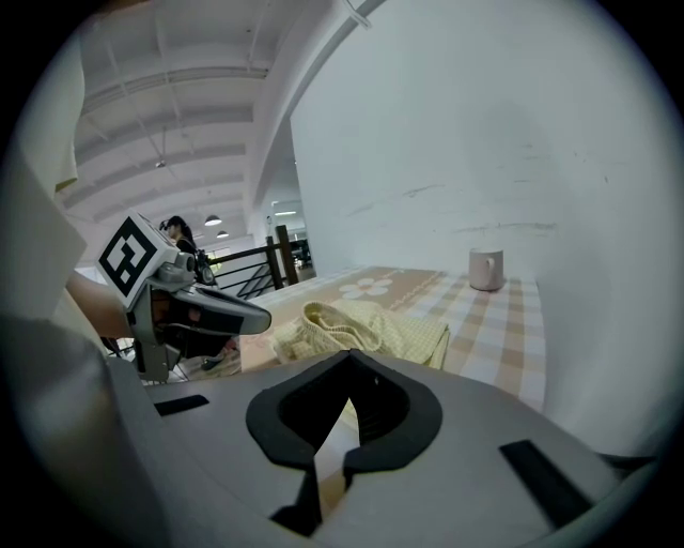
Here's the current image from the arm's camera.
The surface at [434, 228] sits 0.50 meters from the camera.
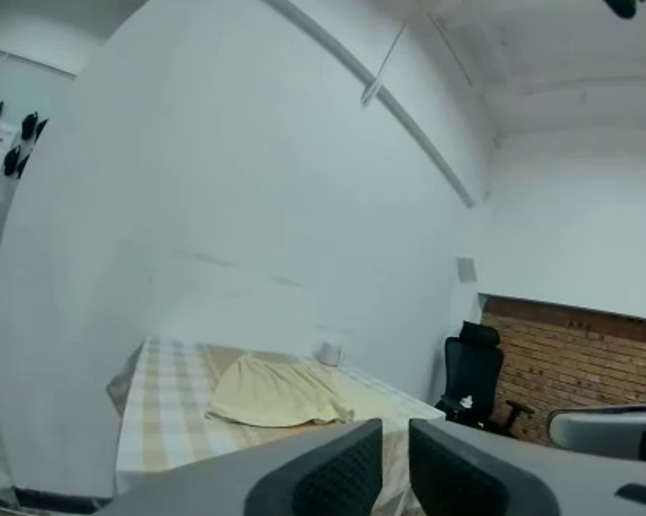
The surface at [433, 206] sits 1.48 meters from the camera.
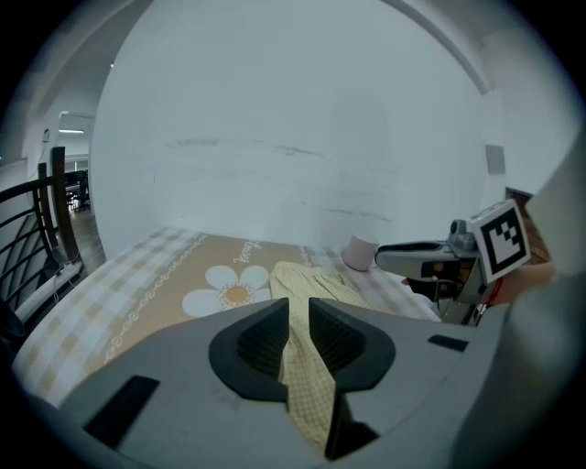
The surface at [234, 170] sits 0.36 meters from the camera.
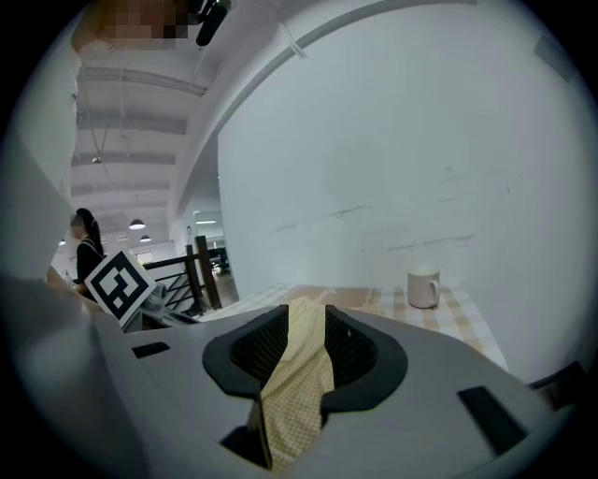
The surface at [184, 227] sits 3.48 meters from the camera.
